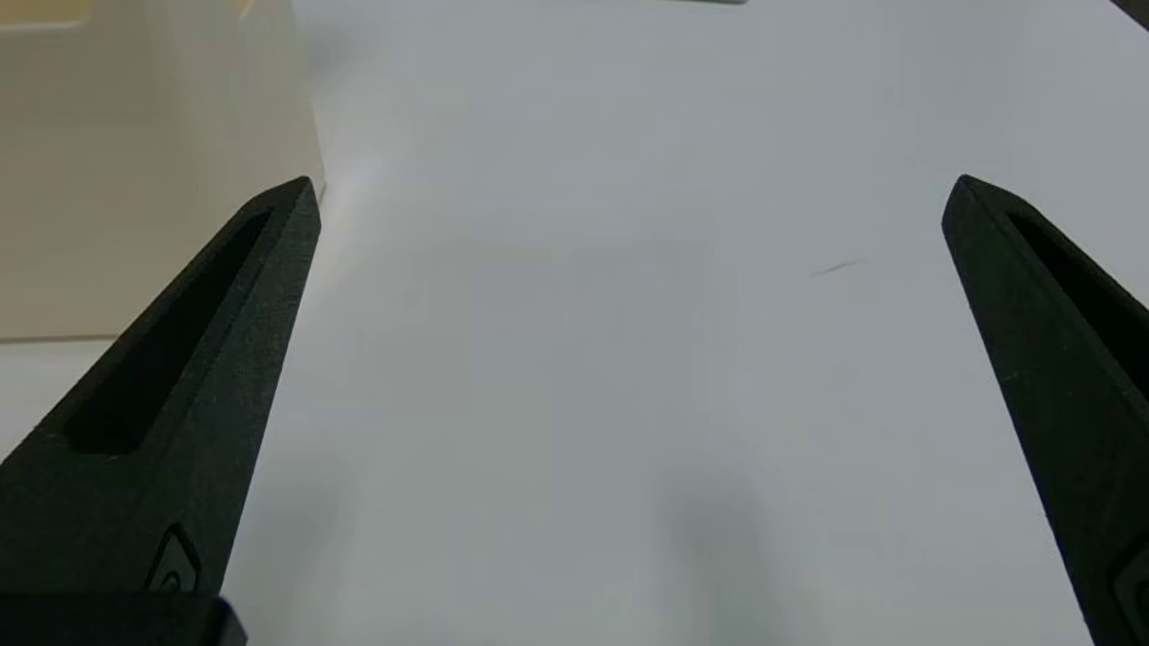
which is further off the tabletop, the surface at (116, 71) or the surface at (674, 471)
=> The surface at (116, 71)
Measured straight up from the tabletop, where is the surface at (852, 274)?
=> 0.0 inches
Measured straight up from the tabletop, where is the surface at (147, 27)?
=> 4.2 inches
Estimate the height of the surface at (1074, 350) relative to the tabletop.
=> 4.9 inches
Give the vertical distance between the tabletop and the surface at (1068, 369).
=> 4.8 inches
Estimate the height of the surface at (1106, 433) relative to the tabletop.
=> 4.9 inches
